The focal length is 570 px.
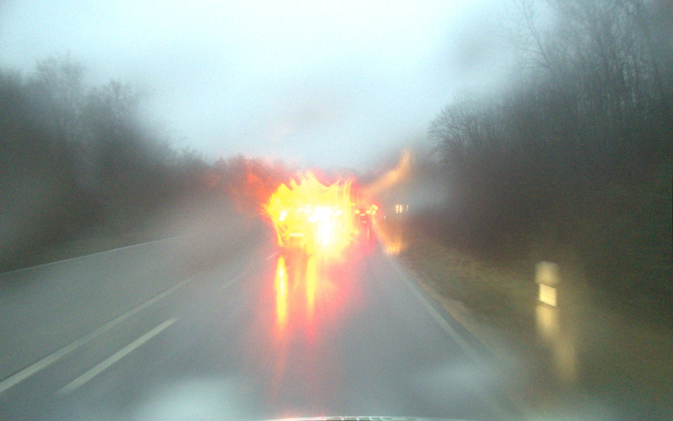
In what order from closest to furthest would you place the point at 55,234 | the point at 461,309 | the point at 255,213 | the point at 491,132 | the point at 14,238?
the point at 461,309, the point at 14,238, the point at 55,234, the point at 491,132, the point at 255,213

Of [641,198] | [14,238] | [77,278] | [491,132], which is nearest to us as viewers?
[77,278]

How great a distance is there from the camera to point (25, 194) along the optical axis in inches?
972

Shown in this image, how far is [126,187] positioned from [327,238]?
975 inches

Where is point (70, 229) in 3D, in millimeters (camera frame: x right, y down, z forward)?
(-11769, 939, 24576)

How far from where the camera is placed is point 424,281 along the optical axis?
12717mm

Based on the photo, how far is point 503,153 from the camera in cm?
2698

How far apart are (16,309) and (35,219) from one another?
18645 mm

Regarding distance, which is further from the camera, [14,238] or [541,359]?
[14,238]

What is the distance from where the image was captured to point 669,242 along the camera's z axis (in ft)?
36.6

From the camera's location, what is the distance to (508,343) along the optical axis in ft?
22.9

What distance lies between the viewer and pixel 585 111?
20911 mm

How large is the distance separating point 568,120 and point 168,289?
1679 cm

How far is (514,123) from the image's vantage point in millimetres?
22732

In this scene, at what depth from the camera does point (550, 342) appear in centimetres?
605

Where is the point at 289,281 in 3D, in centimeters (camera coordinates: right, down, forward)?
(-195, 262, 2084)

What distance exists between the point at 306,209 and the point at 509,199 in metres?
8.80

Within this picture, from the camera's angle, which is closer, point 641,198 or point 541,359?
point 541,359

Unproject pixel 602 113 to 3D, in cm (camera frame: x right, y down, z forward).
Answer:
(983, -336, 2136)

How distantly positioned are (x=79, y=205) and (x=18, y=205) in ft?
17.2

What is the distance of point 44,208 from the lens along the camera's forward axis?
24577 mm

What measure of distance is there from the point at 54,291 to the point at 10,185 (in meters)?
16.9

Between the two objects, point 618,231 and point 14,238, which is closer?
point 618,231
